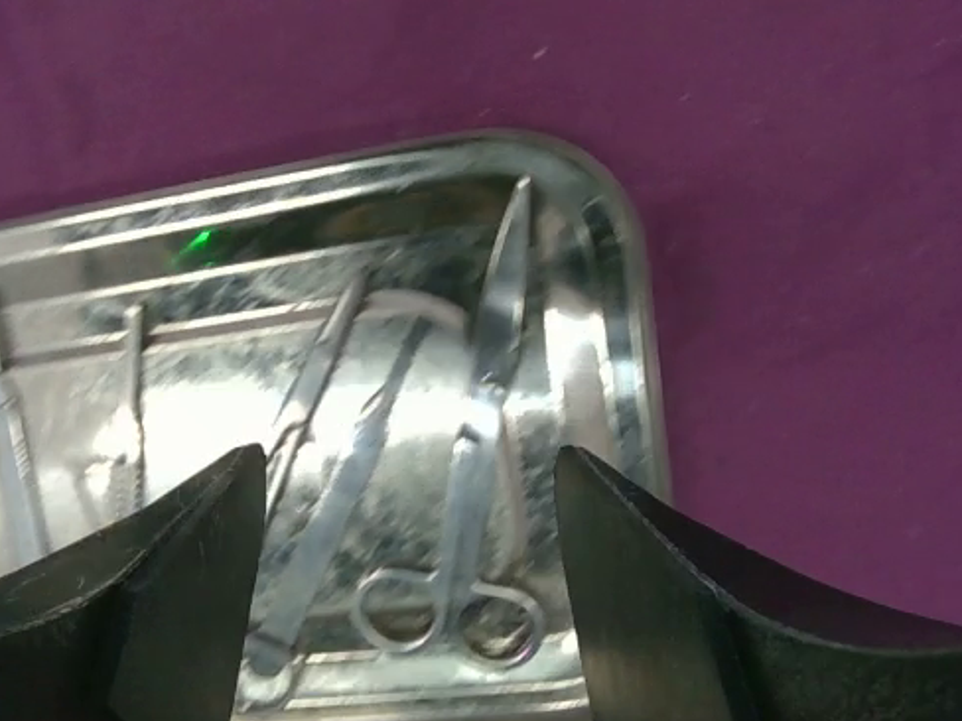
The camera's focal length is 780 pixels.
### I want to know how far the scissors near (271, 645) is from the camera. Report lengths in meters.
0.231 metres

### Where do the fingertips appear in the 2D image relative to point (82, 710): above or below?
Above

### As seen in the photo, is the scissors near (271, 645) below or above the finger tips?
Below

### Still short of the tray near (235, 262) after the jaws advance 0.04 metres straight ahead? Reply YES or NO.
YES

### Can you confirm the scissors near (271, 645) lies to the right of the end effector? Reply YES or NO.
NO

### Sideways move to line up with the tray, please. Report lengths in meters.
Left by 0.044 metres

